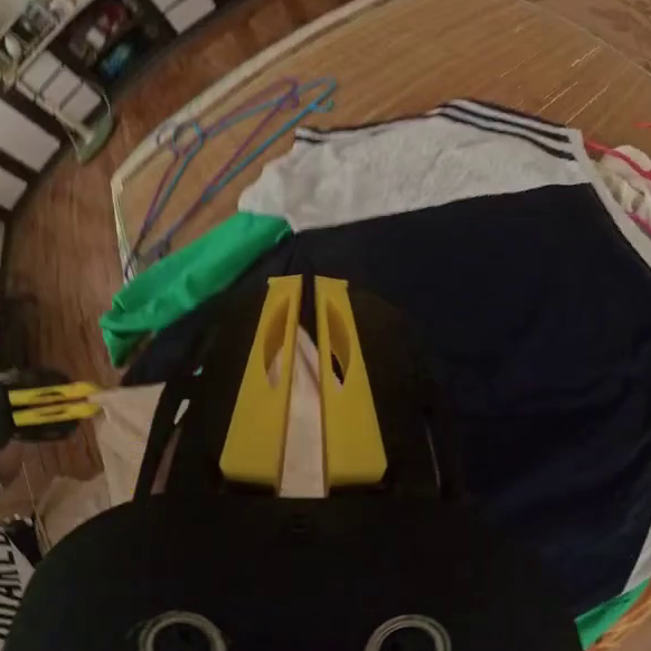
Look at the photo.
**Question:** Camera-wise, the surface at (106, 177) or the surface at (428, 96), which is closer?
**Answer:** the surface at (428, 96)

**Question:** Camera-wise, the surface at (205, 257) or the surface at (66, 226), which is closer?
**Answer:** the surface at (205, 257)

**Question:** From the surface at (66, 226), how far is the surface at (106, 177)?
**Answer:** around 0.45 m

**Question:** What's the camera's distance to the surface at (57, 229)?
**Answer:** around 1.58 m

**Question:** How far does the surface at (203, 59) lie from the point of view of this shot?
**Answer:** around 1.46 m

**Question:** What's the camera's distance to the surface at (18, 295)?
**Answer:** around 1.53 m

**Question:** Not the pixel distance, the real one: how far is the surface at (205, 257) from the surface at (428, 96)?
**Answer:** around 0.41 m

